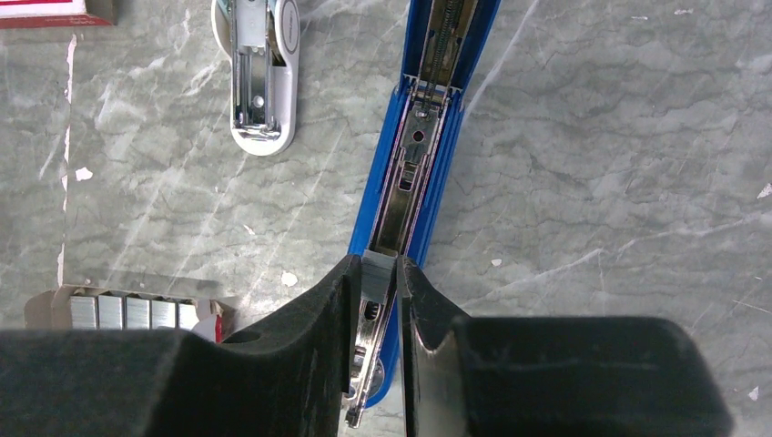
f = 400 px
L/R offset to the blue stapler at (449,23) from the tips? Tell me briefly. Looks like 2 cm to the right.
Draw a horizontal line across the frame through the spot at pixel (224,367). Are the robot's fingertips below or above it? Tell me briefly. The robot's fingertips appear above the spot at pixel (224,367) in the frame.
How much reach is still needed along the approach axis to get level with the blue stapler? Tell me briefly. 3 cm along the approach axis.
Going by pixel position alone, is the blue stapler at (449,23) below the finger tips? No.
